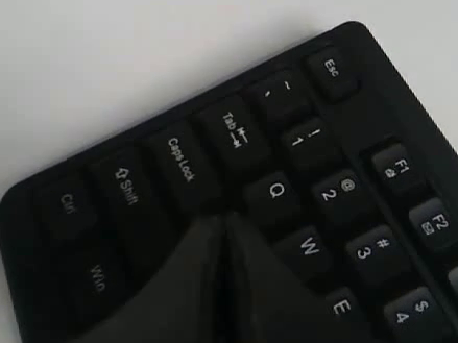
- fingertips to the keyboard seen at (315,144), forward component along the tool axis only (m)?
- Approximately 0.047 m.
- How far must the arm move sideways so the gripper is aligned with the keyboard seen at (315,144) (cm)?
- I'd say 3.0 cm to the right.
